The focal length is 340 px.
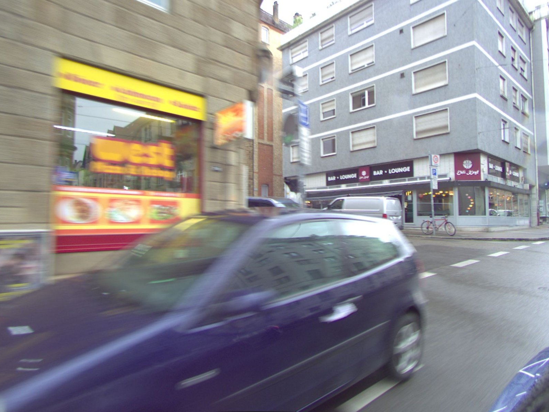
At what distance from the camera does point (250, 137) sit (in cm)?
636

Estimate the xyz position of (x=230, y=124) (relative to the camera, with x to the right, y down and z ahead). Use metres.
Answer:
(-0.87, -1.54, 6.67)

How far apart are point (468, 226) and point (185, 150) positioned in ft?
57.5

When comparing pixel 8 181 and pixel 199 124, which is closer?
pixel 8 181

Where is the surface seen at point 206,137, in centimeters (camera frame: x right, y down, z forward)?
(-145, -140, 715)

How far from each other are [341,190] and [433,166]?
776 cm

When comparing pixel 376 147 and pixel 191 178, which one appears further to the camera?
pixel 376 147

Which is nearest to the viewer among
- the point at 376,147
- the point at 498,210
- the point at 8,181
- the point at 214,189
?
the point at 8,181

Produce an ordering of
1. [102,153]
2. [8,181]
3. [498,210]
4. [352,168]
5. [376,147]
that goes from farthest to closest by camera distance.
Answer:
[352,168], [376,147], [498,210], [102,153], [8,181]

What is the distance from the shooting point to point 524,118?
2505 cm

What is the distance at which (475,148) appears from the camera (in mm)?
19506

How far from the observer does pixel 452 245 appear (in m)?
13.4

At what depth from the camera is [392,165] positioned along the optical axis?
891 inches

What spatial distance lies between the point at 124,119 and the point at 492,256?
11.4m

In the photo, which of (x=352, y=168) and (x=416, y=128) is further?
(x=352, y=168)

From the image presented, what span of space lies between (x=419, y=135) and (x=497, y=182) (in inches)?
190

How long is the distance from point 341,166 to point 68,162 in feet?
69.9

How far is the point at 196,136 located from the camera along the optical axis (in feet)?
24.2

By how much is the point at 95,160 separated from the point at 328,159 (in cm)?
2180

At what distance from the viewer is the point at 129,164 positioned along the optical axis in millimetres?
6219

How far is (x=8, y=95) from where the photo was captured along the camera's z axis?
4782 mm

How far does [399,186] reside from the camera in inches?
858

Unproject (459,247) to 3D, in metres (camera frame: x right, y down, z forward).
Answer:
(6.71, 1.43, 12.79)
